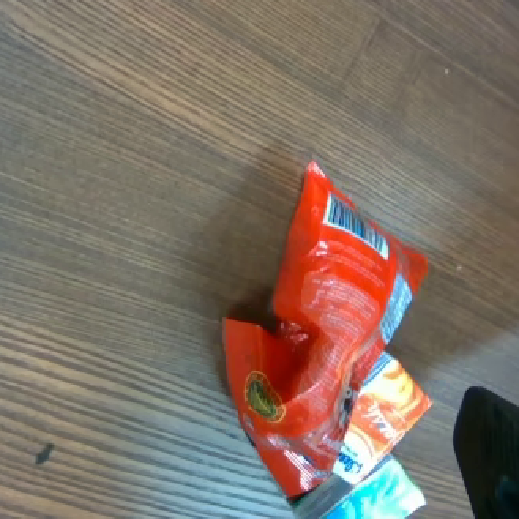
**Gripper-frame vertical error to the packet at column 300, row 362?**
down: 0.090m

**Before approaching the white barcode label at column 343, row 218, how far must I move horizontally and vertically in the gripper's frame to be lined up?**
right: 0.069m; down: 0.030m

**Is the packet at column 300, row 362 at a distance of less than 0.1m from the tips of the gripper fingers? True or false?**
false

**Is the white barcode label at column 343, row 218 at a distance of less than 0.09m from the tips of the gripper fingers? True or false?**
false

